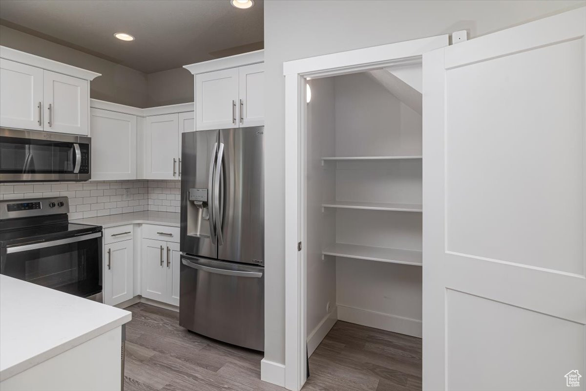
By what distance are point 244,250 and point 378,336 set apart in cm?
149

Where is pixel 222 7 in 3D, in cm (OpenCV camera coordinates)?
(-56, -150, 253)

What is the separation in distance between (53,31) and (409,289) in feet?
13.4

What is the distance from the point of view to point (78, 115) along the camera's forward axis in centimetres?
298

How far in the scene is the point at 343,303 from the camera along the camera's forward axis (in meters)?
3.20

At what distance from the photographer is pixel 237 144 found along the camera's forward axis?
7.92ft

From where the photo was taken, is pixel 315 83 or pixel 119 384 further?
pixel 315 83

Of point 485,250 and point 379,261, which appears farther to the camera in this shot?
point 379,261

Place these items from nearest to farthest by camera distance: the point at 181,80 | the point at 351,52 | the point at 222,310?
the point at 351,52, the point at 222,310, the point at 181,80

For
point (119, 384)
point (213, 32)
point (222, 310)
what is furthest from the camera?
point (213, 32)

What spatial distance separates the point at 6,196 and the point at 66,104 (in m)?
0.96

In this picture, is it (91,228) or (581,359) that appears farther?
(91,228)

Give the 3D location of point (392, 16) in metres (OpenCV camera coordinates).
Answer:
(0.55, -0.98, 1.75)

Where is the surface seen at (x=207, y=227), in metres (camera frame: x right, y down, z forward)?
(-0.71, 0.27, 2.64)

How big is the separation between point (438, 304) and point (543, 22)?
1274 millimetres

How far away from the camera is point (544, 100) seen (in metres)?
1.25

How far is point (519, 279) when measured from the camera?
4.30 ft

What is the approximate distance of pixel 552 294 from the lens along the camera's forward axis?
123cm

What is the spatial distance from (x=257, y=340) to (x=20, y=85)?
2771 millimetres

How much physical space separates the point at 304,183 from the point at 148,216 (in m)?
2.35

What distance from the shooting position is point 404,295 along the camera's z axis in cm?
292

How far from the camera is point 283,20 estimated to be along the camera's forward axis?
6.82ft

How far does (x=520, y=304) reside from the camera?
1306mm
